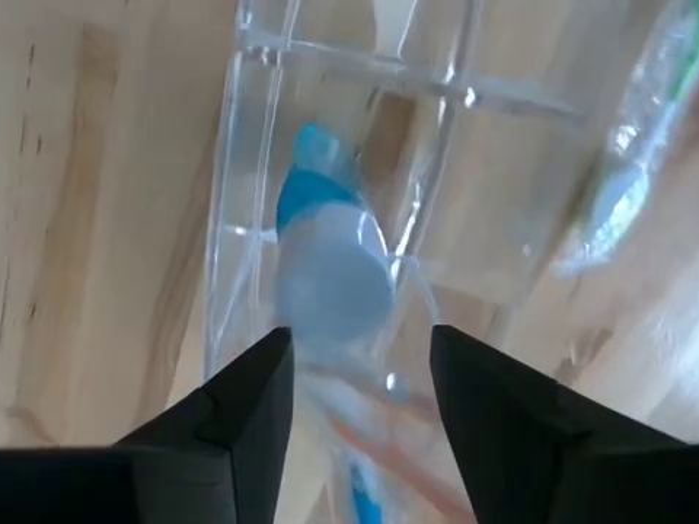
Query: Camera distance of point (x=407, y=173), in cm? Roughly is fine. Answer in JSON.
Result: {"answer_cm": 17}
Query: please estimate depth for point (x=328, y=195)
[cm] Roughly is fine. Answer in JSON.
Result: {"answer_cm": 16}
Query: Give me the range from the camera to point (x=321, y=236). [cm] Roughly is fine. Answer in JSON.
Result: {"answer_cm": 16}
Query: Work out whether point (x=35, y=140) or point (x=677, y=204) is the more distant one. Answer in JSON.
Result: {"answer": "point (x=677, y=204)"}
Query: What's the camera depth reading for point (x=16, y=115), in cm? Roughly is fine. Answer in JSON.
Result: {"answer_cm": 15}
